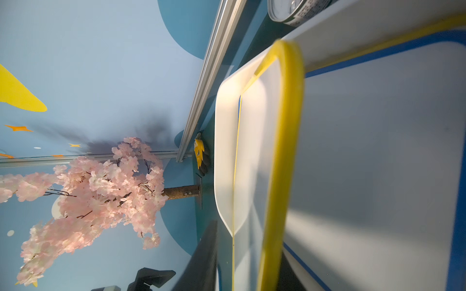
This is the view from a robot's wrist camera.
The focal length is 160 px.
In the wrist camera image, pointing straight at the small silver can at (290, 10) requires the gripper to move up.
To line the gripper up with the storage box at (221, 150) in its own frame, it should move 2.7 cm left and 9.0 cm down.
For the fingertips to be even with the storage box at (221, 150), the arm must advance 23.9 cm.
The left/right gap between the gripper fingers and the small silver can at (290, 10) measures 5.3 cm right.
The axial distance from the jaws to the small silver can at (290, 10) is 12.8 cm.
